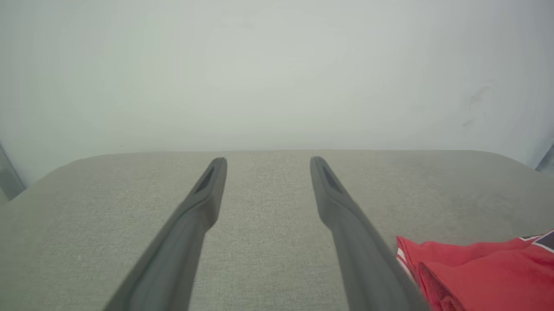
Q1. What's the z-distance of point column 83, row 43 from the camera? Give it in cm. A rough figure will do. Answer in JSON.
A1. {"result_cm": 49}

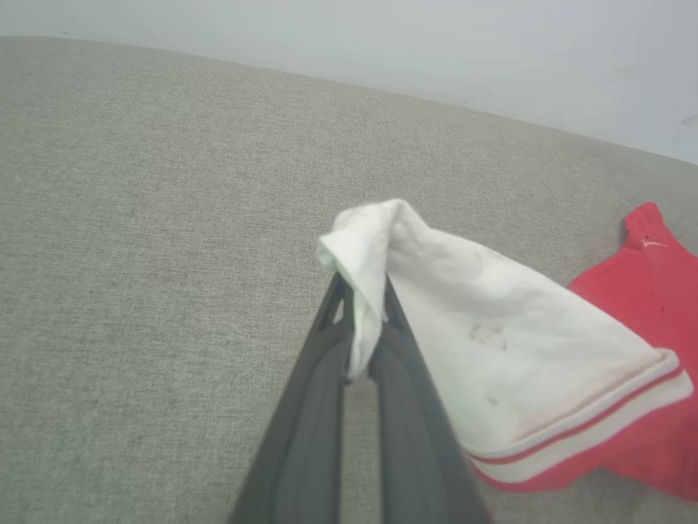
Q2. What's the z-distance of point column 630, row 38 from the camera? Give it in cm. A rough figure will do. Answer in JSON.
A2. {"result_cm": 53}

